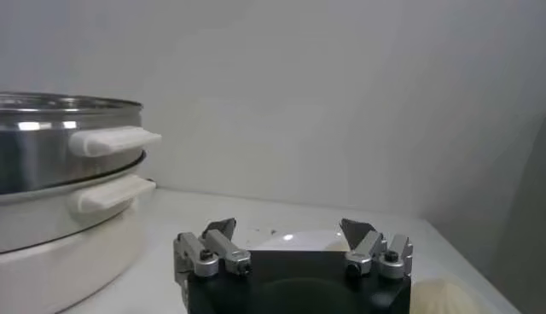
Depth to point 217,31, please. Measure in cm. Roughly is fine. 61 cm, roughly.
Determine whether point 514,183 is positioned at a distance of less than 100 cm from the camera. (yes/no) Yes
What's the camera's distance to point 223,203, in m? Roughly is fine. About 0.66 m from the camera.
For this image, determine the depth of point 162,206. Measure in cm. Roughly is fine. I'd say 61 cm.
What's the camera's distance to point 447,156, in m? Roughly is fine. 0.59 m.
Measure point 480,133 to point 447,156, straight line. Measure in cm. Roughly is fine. Around 8 cm, point to point.
